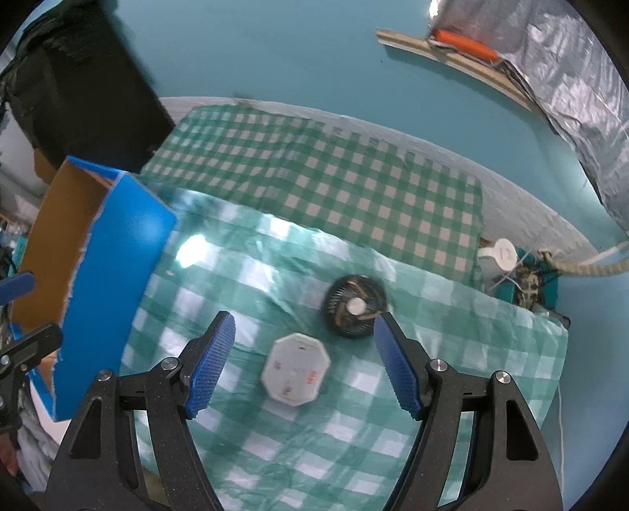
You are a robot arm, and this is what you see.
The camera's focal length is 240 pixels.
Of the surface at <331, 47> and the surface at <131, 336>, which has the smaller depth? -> surface at <131, 336>
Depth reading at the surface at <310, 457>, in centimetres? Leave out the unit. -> 18.2
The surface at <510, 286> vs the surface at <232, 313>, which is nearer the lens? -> surface at <232, 313>
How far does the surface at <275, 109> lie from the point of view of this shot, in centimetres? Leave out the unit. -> 72.4
